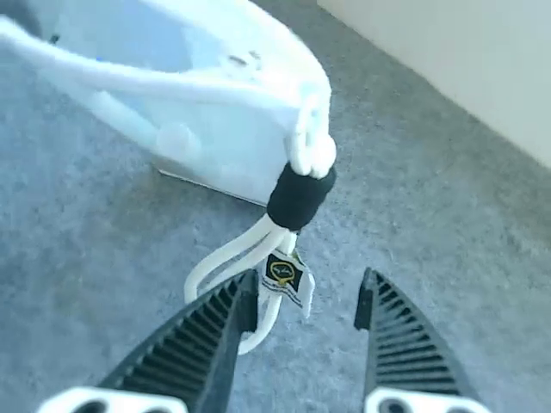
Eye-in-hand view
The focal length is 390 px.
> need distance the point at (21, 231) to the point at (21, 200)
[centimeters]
2.7
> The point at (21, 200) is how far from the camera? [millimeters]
274
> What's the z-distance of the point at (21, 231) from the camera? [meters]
0.259
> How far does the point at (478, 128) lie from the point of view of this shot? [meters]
0.438
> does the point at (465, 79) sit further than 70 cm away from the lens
No
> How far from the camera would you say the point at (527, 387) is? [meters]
0.250
